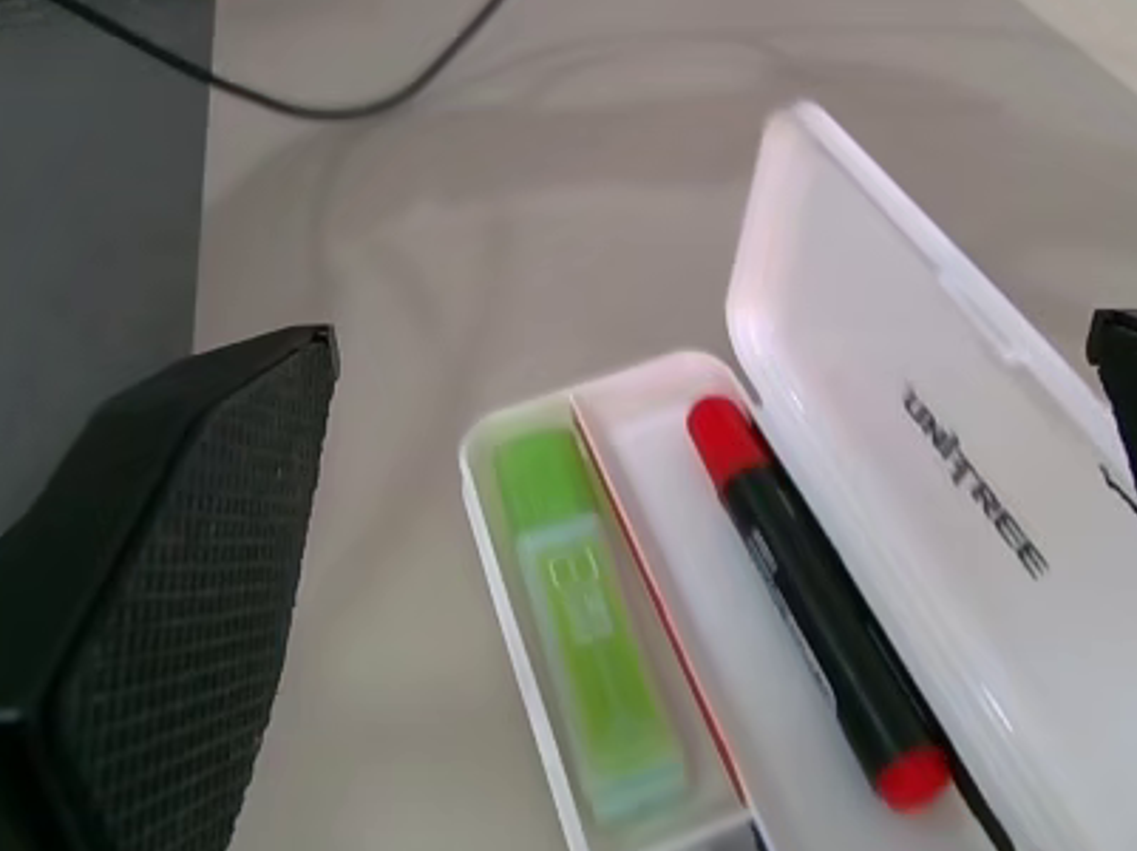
Prompt: Which vertical rule-of-thirds line is the case at pixel [956, 460] nearer to: left or right?
Response: Right

Prompt: If you kept only the pixel columns with index above width / 2, would the case at pixel [956, 460] still be visible?
Response: Yes

